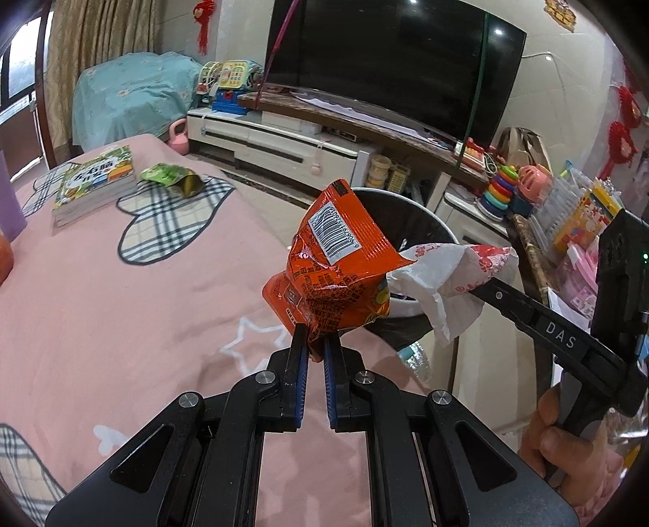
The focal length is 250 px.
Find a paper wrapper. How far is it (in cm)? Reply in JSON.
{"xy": [454, 275], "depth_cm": 12.0}
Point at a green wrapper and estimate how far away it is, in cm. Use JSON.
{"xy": [170, 176], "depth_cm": 29.8}
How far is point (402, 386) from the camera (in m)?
0.18
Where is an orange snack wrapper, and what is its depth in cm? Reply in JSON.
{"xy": [336, 267], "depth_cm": 10.2}
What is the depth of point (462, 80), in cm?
68.1
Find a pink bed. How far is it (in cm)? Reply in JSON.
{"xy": [121, 308], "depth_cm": 18.7}
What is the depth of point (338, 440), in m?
0.15
